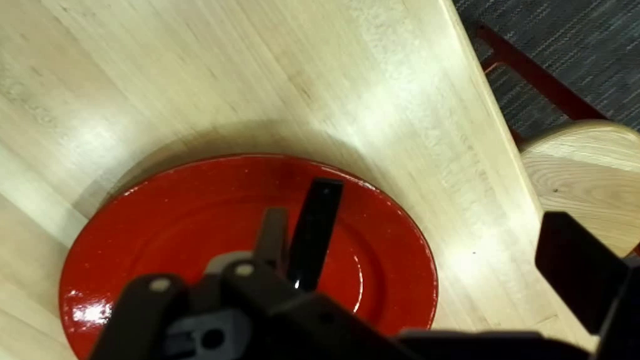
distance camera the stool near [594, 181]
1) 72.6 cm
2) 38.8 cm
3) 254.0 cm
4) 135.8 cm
1)
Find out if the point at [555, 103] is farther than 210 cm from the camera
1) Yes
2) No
2)
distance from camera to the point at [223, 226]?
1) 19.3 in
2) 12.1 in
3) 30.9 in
2)
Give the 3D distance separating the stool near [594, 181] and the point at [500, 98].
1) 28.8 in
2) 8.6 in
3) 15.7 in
1)
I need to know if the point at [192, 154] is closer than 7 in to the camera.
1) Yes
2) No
2)
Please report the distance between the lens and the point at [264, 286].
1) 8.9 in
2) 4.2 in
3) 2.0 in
2)
